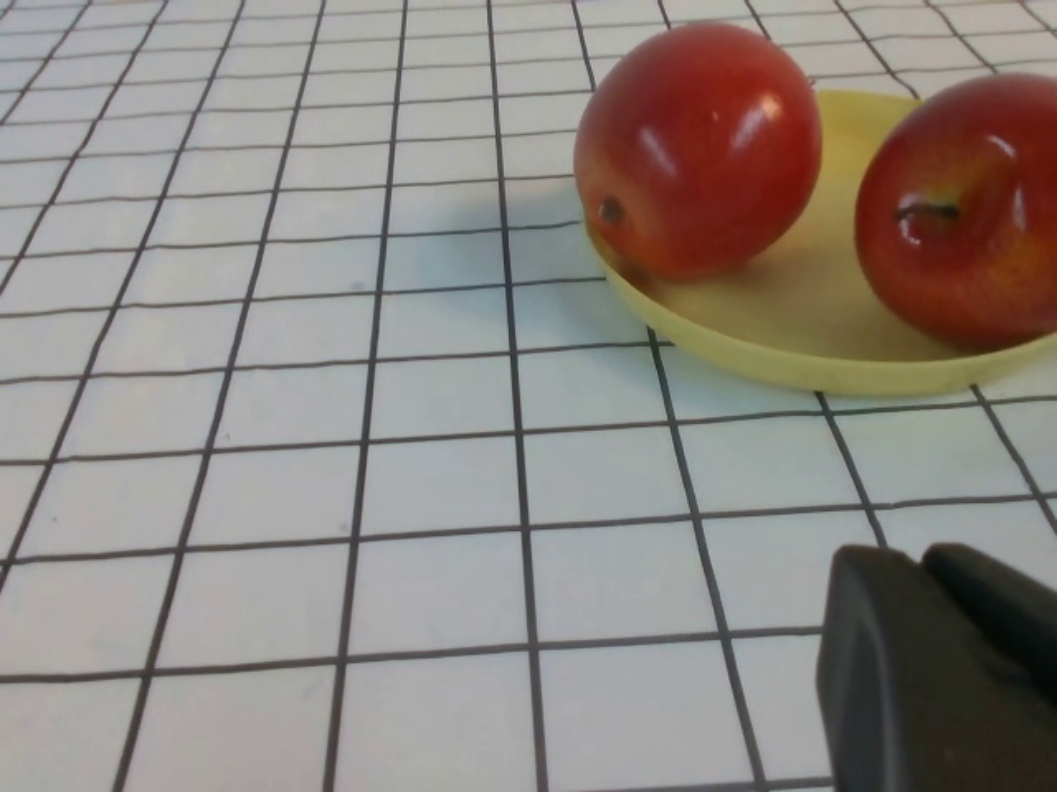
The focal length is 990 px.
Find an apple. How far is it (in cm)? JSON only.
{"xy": [955, 205], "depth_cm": 28.1}
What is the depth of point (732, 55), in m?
0.312
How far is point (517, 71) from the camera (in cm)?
50.7
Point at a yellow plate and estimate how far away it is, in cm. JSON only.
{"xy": [798, 320], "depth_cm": 34.0}
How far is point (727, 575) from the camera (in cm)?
26.5
